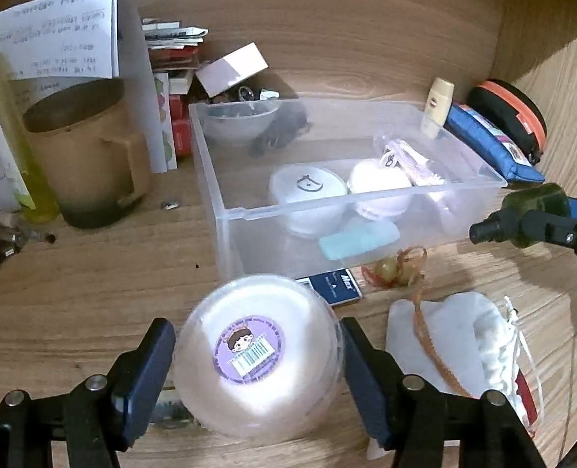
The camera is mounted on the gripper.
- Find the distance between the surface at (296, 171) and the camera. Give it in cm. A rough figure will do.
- 25 centimetres
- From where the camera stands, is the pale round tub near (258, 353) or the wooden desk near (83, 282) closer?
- the pale round tub
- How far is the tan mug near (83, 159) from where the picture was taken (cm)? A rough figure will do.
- 18 centimetres
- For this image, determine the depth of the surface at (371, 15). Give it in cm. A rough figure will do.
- 32 centimetres
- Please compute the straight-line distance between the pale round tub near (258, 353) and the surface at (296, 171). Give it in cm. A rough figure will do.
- 18 centimetres
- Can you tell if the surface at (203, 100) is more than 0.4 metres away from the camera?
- no
